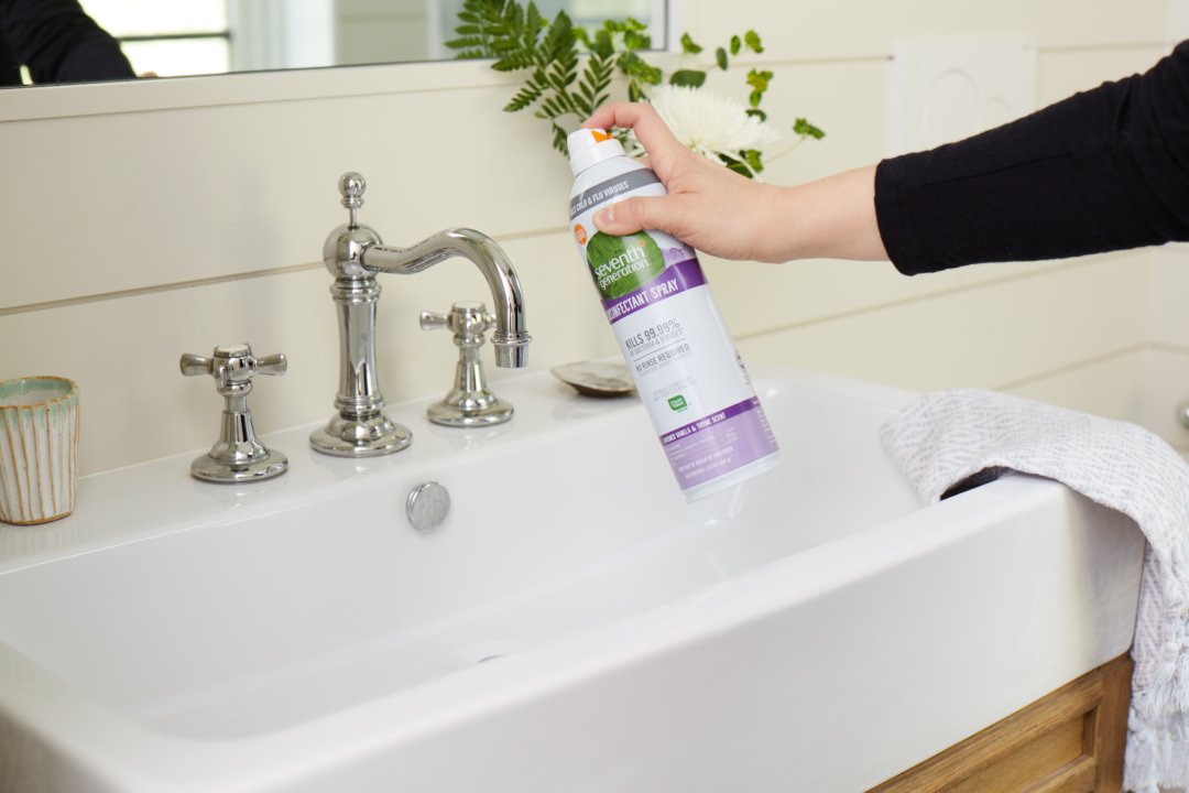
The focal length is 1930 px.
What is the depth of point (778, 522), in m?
1.54
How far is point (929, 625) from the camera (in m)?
1.22
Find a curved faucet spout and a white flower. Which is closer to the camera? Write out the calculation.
Curved faucet spout: at (488, 267), depth ≈ 131.2 cm
White flower: at (709, 122), depth ≈ 151.1 cm
Depths: 131.2 < 151.1
Closer: curved faucet spout
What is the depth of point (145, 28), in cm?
137.7
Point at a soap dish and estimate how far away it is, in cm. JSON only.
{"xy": [596, 378], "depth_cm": 157.1}
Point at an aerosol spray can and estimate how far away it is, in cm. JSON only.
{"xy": [667, 328], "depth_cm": 124.3}
